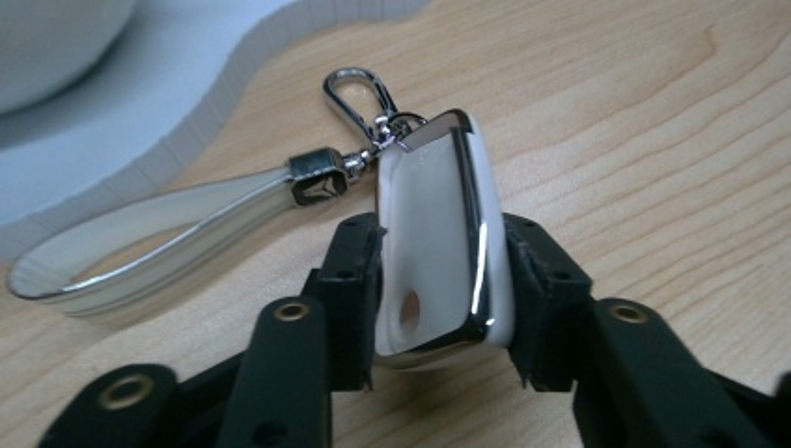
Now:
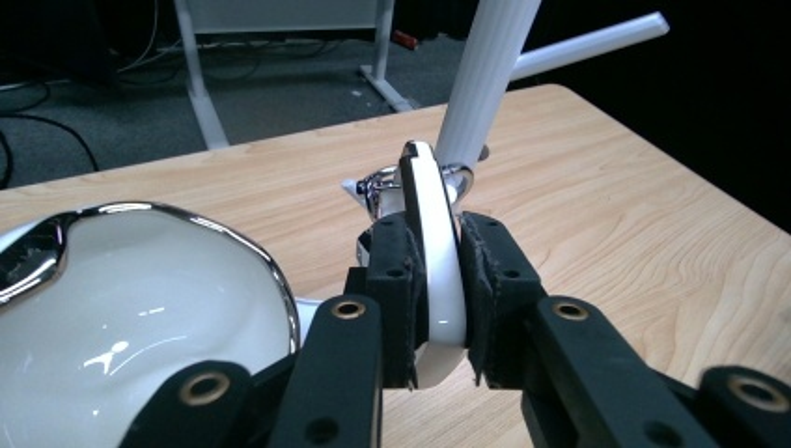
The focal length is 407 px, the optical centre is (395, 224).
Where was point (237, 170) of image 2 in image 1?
out of view
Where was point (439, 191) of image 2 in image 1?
moved
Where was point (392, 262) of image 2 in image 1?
on the gripper
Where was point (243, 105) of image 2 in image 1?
out of view
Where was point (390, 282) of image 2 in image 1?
on the gripper
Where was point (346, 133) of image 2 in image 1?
out of view
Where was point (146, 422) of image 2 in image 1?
on the gripper
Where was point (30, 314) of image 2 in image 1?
out of view
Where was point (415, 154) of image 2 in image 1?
moved
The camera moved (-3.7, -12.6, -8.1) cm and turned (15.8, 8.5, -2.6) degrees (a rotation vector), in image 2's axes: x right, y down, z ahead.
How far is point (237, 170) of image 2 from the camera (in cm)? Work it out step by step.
Same point in image 1: out of view, so can't triangulate
Depth by eye ≈ 36.7 cm
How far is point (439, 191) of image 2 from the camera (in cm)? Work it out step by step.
Same point in image 1: it moved, so can't triangulate
Depth by eye ≈ 11.1 cm
